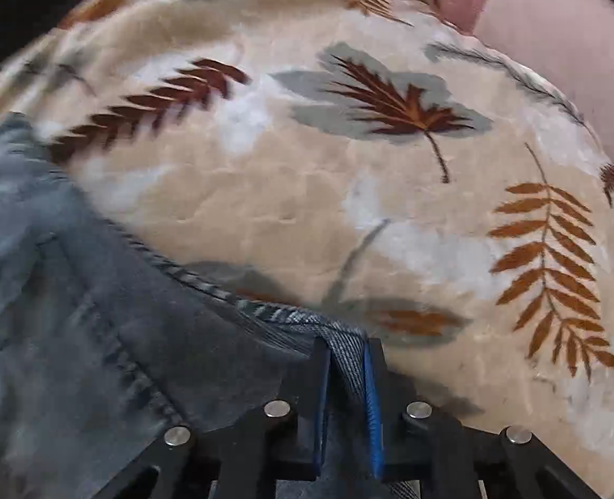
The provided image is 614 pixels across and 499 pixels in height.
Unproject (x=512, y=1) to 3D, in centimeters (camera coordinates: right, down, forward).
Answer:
(26.2, -34.2, 27.8)

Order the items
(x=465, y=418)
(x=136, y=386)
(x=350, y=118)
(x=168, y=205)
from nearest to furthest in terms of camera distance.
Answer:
(x=136, y=386) < (x=465, y=418) < (x=168, y=205) < (x=350, y=118)

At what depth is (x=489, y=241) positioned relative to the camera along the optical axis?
0.189 meters

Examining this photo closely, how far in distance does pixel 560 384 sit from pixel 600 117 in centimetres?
36.1

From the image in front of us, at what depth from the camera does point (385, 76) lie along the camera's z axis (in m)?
0.245

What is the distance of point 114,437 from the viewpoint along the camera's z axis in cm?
10.5

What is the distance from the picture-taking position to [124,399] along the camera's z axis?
11.1 centimetres

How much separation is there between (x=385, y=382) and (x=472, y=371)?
0.334 ft

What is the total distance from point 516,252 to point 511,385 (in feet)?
0.293

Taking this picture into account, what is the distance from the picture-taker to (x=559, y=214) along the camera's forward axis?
0.205 m

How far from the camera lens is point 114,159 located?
7.41 inches

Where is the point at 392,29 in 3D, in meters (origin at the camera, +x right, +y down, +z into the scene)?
(0.085, -0.240, 0.287)

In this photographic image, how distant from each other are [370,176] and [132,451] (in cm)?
19.8

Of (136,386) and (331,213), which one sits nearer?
(136,386)

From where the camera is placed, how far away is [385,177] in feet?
0.655

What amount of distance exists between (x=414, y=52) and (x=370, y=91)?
97 mm

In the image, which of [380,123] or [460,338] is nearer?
[460,338]

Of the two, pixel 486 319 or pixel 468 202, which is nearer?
pixel 486 319

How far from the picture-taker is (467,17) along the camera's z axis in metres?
0.339

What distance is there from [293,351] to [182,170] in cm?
13.0

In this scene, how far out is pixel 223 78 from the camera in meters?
0.224

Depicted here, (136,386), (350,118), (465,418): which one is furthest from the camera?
(350,118)

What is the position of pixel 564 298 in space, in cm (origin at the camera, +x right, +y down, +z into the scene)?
(18.0, 3.4, 17.6)
